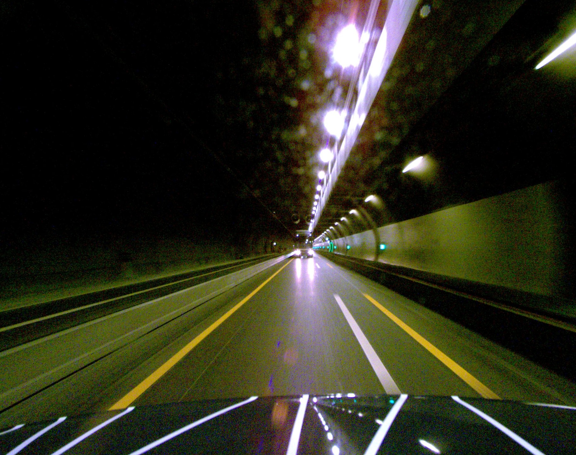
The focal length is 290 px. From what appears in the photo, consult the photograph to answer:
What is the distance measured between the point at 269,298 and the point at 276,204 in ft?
110

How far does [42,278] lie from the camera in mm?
11824

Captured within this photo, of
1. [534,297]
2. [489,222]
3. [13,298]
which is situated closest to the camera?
[534,297]

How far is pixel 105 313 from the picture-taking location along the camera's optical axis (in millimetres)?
8378

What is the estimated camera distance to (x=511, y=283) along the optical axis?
849 centimetres

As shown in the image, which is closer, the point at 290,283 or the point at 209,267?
the point at 290,283

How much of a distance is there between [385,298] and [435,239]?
7331 mm

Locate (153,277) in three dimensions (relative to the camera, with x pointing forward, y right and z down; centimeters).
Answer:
(1824, -812, 310)

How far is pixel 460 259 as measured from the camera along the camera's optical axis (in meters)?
11.7

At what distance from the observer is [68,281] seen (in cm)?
1300

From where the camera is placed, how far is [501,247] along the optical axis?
9.20 metres

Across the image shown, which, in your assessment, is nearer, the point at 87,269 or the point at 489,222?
the point at 489,222

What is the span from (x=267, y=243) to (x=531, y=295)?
6936 centimetres

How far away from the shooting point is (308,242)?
4191 cm

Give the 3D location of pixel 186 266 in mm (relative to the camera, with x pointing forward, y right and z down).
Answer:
(24853, -8325, 3270)

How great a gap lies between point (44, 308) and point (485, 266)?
587 inches

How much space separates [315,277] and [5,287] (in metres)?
12.1

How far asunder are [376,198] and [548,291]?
1393 cm

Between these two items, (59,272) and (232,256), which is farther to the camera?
(232,256)

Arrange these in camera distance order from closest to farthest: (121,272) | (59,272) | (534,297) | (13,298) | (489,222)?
1. (534,297)
2. (489,222)
3. (13,298)
4. (59,272)
5. (121,272)

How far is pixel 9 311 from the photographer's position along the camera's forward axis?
8.99m

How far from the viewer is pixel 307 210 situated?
5142 centimetres

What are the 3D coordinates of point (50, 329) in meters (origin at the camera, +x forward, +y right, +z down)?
(6.86, -5.36, 2.34)
